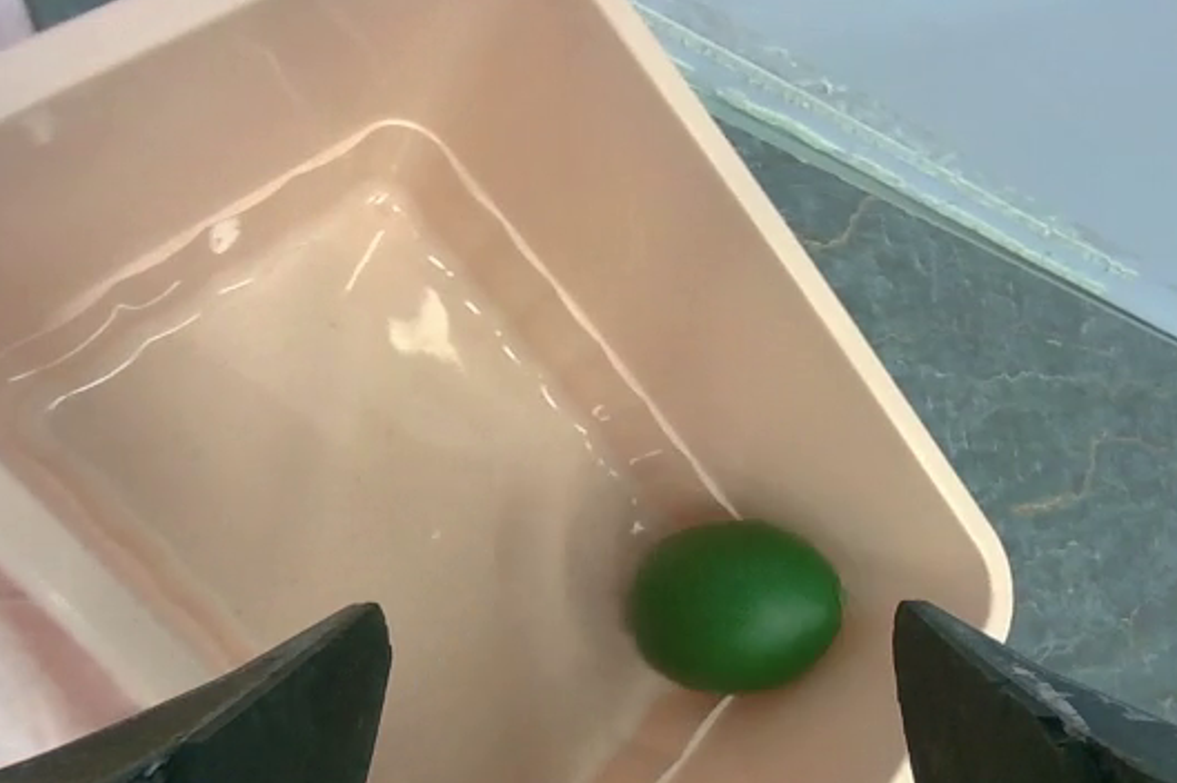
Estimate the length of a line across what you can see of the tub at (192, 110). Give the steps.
Real size ≈ 23.3 cm
Opposite edges: (262, 651), (735, 156)
Size in pixels = √((735 − 262)² + (651 − 156)²) = 685 px
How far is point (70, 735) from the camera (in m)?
0.247
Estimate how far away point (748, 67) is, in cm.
45.2
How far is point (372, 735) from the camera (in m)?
0.142
